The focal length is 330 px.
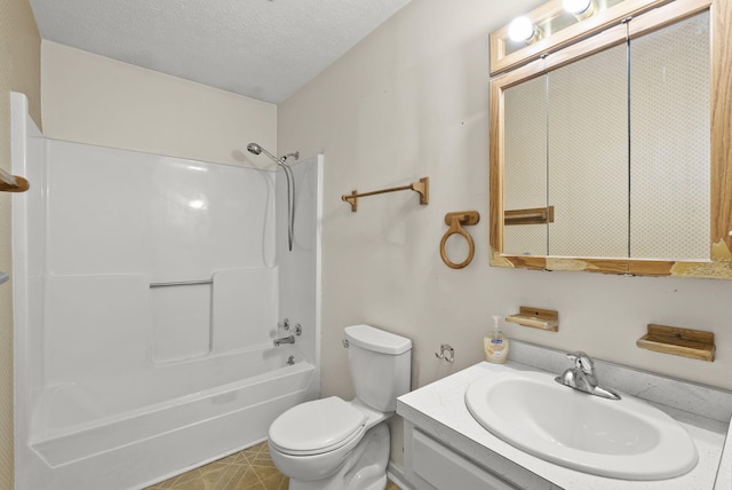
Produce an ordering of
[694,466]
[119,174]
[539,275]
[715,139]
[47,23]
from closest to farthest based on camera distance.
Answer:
[694,466] < [715,139] < [539,275] < [47,23] < [119,174]

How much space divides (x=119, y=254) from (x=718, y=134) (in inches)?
115

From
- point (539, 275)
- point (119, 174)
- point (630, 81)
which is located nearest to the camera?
point (630, 81)

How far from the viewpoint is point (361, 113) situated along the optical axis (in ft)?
6.38

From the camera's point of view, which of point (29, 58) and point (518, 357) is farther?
point (29, 58)

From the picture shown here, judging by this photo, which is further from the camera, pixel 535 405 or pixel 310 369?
pixel 310 369

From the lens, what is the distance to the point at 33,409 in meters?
1.71

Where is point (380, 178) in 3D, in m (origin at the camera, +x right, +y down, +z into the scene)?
(0.08, -0.37, 1.83)

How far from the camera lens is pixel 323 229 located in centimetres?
232

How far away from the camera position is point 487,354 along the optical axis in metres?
1.23

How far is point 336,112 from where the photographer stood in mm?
2154

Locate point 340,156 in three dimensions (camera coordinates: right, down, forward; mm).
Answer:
(-166, -573, 2127)

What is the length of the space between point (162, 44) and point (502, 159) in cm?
212

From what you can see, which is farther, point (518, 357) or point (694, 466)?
point (518, 357)

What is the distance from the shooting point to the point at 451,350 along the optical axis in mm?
1452

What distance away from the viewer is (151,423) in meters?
1.75

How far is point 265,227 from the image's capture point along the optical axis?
290 cm

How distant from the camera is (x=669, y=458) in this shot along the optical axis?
0.66 meters

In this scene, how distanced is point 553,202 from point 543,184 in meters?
0.07

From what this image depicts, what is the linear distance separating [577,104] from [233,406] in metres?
2.28

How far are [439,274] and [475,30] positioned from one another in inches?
40.8

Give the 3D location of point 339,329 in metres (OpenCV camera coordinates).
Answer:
(-0.18, 0.55, 2.17)

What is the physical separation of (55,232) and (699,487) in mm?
2951
